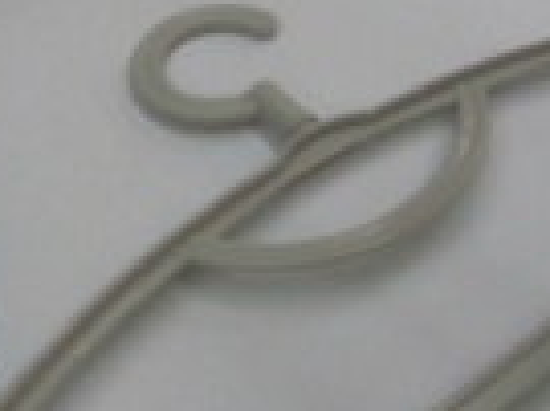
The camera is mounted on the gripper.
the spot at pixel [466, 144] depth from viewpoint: 28.9 centimeters.
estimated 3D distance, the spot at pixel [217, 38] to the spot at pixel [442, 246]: 12.0 centimeters.
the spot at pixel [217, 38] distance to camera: 33.4 centimeters.
